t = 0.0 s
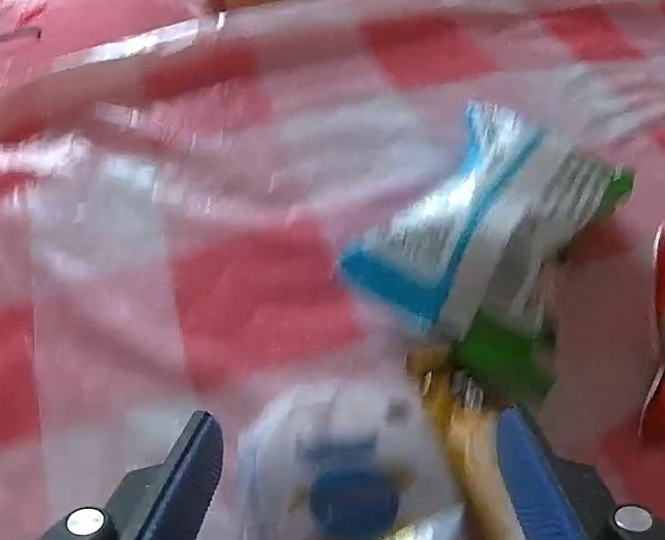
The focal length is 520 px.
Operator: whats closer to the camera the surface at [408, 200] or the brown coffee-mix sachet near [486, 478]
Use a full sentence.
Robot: Comparing the surface at [408, 200] and the brown coffee-mix sachet near [486, 478], the smaller distance from the camera belongs to the brown coffee-mix sachet near [486, 478].
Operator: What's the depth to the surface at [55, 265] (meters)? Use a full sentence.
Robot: The range from the camera to the surface at [55, 265] is 0.181 m.
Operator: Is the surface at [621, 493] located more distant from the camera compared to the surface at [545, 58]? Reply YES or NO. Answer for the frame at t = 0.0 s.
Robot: NO.
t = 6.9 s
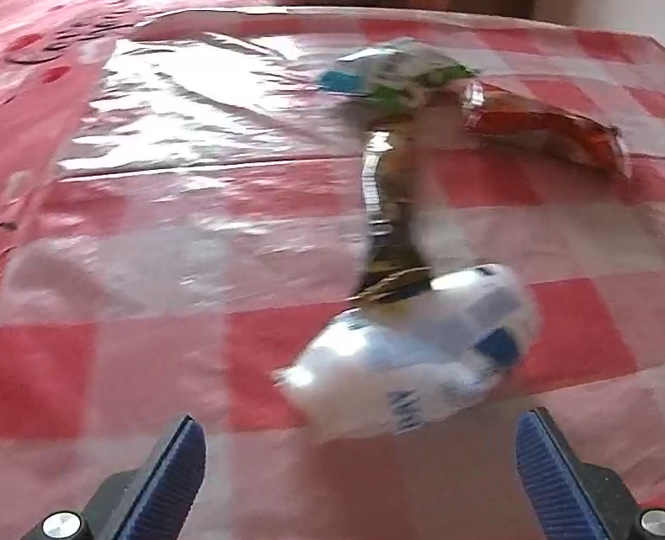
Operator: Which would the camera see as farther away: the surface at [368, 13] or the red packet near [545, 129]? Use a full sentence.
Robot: As for the surface at [368, 13] and the red packet near [545, 129], the farther away is the surface at [368, 13].
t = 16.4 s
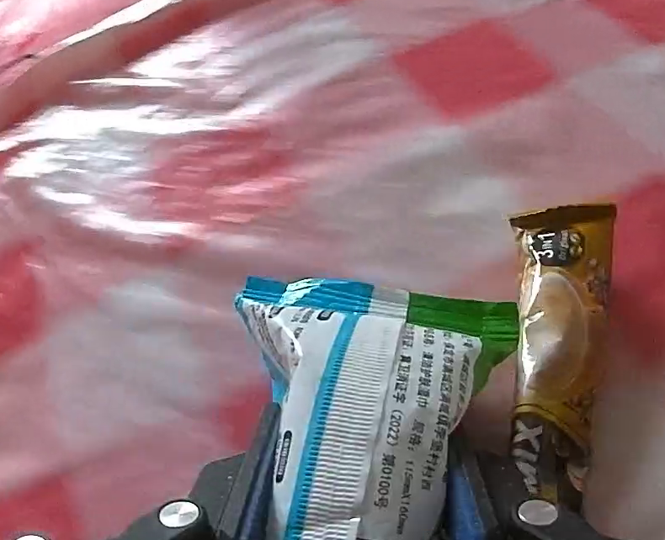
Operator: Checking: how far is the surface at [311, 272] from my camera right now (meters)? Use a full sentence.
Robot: The surface at [311, 272] has a depth from the camera of 0.169 m.
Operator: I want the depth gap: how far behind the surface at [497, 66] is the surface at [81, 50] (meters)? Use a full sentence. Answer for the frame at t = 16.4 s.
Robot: The camera's distance to the surface at [81, 50] is greater than its distance to the surface at [497, 66] by 0.063 m.
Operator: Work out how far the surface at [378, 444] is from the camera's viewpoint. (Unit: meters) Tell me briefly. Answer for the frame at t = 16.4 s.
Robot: The depth of the surface at [378, 444] is 0.090 m.
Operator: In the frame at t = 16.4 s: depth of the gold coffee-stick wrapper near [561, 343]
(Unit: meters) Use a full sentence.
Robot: The distance between the lens and the gold coffee-stick wrapper near [561, 343] is 0.113 m.
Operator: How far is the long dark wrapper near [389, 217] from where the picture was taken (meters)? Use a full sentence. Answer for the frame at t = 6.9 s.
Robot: The z-distance from the camera to the long dark wrapper near [389, 217] is 0.221 m.
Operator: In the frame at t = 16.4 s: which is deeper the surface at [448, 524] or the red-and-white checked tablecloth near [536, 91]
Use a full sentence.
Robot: Of the two, the surface at [448, 524] and the red-and-white checked tablecloth near [536, 91], the farther is the red-and-white checked tablecloth near [536, 91].
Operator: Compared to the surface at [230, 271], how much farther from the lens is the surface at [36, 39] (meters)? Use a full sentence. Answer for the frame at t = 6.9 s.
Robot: Taking the surface at [230, 271] as the reference, the surface at [36, 39] is farther away by 0.551 m.
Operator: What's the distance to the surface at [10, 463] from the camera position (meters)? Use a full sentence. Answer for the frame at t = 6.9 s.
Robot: The distance between the lens and the surface at [10, 463] is 0.157 m.
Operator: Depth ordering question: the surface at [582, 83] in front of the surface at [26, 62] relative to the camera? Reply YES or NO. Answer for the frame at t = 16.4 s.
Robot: YES.
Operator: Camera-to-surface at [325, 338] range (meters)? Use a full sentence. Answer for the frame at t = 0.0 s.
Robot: The z-distance from the camera to the surface at [325, 338] is 0.163 m.
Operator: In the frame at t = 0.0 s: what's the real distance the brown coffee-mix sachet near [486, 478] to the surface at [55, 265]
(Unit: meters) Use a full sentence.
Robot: From the brown coffee-mix sachet near [486, 478] to the surface at [55, 265] it is 0.168 m.
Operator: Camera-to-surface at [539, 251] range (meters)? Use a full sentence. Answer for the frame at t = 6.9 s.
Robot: The surface at [539, 251] lies at roughly 0.243 m from the camera.
